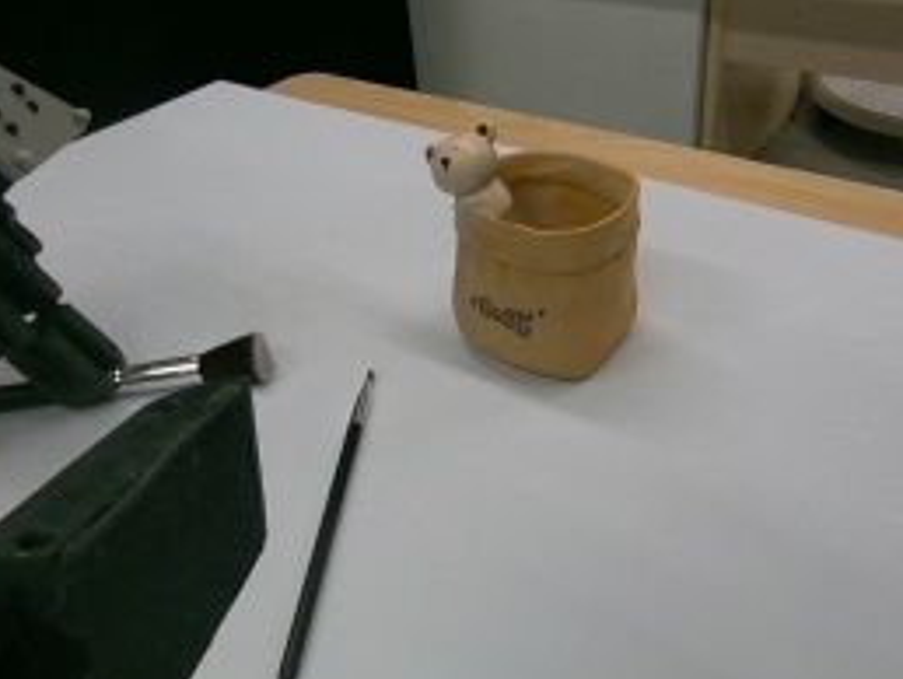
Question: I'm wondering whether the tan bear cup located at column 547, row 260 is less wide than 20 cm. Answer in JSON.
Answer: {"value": true}

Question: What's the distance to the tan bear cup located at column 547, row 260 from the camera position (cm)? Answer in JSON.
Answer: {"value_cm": 29.7}

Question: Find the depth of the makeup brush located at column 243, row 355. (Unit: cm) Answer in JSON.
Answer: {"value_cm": 34.3}

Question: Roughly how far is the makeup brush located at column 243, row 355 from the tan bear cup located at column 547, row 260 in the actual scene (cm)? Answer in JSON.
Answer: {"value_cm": 14.8}

